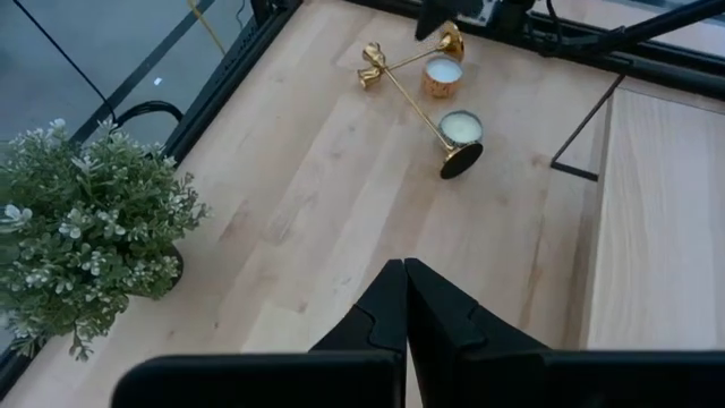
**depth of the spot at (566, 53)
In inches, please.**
The depth is 23.8 in.

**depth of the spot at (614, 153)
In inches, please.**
The depth is 13.7 in.

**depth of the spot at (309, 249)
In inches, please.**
The depth is 18.0 in.

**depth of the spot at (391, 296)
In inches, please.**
The depth is 3.1 in.

